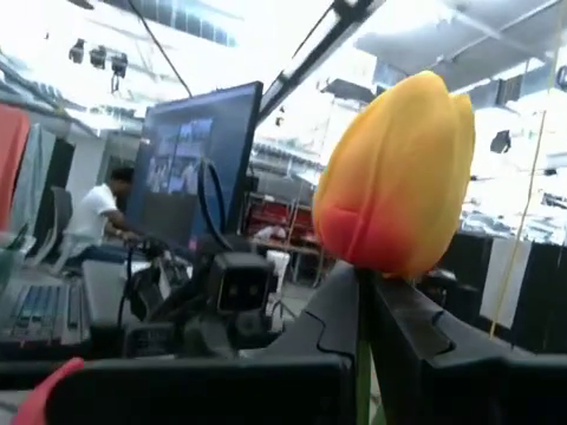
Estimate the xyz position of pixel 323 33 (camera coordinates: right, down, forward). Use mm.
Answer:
(228, -1017, 2154)

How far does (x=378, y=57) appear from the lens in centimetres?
390.7

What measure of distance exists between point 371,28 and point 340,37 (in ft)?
5.28

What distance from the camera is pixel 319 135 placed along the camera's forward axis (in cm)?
512.9

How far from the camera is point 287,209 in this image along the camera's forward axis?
5442 mm

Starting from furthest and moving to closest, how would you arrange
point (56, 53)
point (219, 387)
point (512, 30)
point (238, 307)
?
1. point (56, 53)
2. point (512, 30)
3. point (238, 307)
4. point (219, 387)

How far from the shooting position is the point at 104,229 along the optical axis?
111.10 inches

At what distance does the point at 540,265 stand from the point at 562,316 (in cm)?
78.2

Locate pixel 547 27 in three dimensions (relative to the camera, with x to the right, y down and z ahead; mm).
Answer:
(2108, -1483, 2819)

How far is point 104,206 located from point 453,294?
431.0cm

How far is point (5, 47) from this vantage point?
14.765ft

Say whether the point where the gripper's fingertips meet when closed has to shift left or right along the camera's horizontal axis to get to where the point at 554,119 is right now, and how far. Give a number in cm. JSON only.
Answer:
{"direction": "right", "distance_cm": 284.4}

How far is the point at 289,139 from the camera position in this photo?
202.23 inches

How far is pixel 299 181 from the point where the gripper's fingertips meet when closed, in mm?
5245

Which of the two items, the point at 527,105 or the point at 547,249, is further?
the point at 547,249

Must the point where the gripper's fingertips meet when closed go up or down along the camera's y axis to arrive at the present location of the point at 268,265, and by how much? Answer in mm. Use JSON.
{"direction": "down", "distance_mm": 31}

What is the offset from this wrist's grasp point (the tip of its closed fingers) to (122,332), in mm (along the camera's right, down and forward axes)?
(-328, 210, 653)

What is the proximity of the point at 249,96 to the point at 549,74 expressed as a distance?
3569mm

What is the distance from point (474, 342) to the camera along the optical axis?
58mm

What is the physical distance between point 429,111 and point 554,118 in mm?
4697

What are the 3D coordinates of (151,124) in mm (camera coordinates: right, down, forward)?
(-419, -283, 1280)

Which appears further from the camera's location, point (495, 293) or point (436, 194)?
point (495, 293)

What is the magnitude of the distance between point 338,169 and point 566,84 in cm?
394.3

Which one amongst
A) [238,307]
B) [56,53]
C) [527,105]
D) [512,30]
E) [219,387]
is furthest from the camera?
[56,53]

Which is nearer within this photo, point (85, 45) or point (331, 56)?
point (331, 56)

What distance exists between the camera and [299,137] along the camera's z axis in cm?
512.3

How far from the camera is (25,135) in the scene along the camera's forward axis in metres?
3.89
